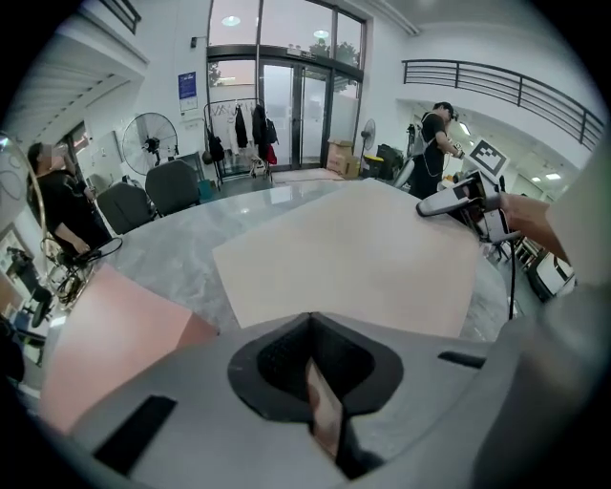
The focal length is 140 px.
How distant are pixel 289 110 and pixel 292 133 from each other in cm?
50.4

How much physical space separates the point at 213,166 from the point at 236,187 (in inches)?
23.69

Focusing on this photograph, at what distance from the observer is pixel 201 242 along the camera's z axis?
0.25 m

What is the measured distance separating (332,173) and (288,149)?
3.912ft

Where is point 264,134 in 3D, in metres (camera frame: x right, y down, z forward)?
(-0.723, -1.883, 2.113)

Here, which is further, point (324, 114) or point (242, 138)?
point (324, 114)

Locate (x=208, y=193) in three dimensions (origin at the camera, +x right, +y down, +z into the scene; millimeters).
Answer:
(-1603, -804, 2035)

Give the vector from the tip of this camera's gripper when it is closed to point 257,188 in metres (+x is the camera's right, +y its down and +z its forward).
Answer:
(-0.900, -1.030, 2.342)

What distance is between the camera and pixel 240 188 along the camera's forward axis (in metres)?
2.44

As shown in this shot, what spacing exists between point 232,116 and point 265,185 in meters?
1.37

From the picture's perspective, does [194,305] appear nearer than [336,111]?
Yes

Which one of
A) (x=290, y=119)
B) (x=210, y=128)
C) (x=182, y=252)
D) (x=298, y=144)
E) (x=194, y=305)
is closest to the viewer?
(x=194, y=305)

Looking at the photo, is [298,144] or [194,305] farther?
[298,144]

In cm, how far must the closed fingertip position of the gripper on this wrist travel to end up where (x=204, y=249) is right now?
24.2

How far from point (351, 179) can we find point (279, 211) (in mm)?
3384

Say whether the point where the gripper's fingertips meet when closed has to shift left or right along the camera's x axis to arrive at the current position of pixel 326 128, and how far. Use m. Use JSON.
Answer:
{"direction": "right", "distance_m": 0.463}

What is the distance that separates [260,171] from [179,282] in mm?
2787

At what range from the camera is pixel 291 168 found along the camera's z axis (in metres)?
3.27

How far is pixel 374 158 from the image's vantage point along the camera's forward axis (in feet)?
9.71

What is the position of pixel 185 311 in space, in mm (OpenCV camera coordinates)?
(-119, 69, 110)

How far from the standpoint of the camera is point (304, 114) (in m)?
2.56

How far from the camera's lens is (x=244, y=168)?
2854 mm

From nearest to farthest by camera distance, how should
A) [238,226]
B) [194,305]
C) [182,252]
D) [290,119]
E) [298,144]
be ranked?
[194,305]
[182,252]
[238,226]
[290,119]
[298,144]

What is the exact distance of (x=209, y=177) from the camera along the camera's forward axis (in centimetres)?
230.9

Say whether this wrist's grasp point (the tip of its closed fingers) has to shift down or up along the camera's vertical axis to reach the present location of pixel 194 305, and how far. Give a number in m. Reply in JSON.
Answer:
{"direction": "down", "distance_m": 0.034}

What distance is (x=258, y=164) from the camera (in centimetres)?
243.9

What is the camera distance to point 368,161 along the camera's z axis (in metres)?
3.05
